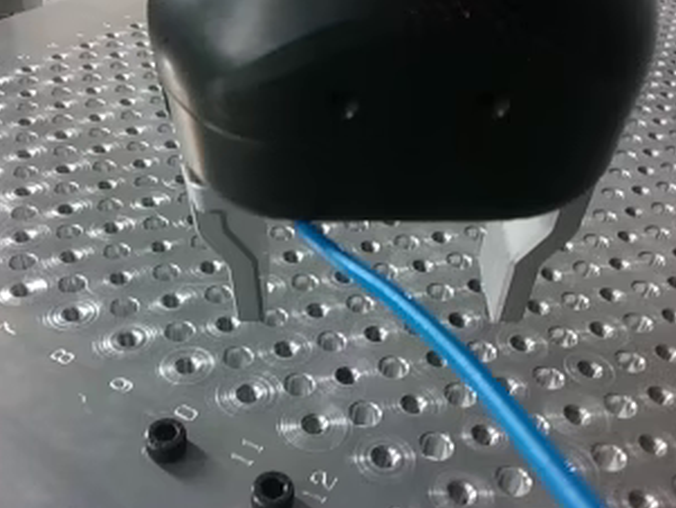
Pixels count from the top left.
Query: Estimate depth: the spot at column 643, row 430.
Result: 18.5cm.
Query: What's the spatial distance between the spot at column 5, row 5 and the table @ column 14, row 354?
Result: 209.3cm.
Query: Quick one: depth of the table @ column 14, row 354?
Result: 18.5cm.
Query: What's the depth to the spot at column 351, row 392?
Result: 18.5cm.
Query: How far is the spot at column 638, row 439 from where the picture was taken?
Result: 18.2cm.
